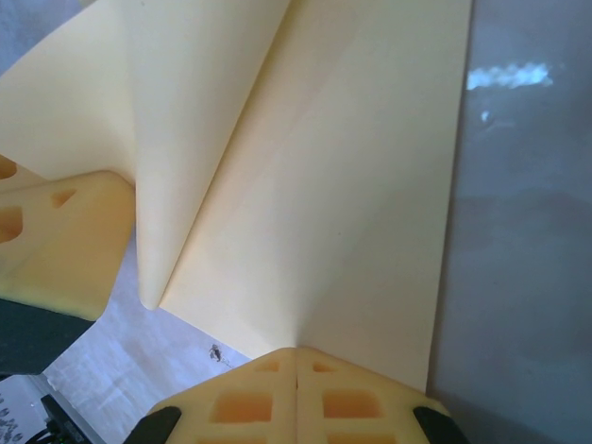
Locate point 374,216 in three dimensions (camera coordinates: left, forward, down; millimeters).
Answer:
(-13, 62, -1)

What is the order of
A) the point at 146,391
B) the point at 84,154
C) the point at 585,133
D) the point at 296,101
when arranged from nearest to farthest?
the point at 585,133 → the point at 296,101 → the point at 84,154 → the point at 146,391

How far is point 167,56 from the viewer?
6.3 centimetres

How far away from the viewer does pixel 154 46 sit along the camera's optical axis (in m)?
0.063

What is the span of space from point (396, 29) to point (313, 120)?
0.063 ft

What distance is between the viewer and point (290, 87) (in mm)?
64

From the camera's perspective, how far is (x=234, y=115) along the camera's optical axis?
7.1cm

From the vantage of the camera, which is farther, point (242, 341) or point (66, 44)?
point (242, 341)

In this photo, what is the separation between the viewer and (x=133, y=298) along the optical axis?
15.1cm

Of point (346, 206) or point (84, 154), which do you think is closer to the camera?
point (346, 206)

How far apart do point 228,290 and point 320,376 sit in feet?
0.122

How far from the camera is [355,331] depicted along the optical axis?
0.075 meters

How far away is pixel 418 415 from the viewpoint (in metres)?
0.060

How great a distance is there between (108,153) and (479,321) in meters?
0.089

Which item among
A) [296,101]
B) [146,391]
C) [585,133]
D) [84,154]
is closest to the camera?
[585,133]

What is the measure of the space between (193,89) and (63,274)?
49mm

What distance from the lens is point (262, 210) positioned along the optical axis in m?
0.080

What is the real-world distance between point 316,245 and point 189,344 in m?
0.081

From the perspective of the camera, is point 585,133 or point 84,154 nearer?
point 585,133

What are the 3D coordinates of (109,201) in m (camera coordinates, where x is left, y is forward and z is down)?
(0.045, 0.090, -0.005)

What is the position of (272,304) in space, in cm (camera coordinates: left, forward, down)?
(0.6, 9.0, 2.0)

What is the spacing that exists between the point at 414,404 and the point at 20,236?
0.084 m

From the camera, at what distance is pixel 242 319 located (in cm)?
10.1
